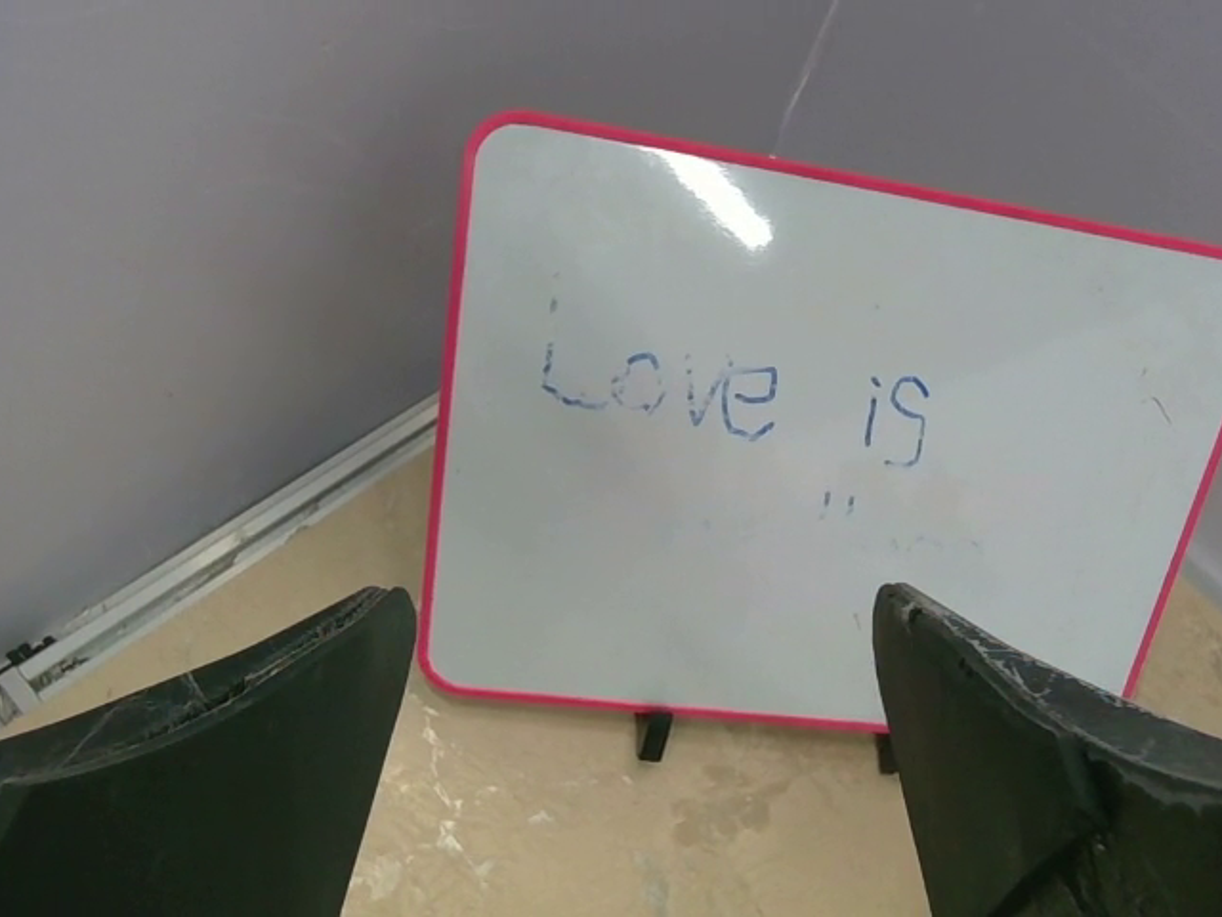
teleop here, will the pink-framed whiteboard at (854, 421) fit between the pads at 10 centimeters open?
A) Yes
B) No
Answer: B
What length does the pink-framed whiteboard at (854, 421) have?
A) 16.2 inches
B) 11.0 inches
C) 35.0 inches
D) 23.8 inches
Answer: A
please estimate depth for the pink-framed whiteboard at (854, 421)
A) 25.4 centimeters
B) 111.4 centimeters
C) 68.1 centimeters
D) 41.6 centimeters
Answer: D
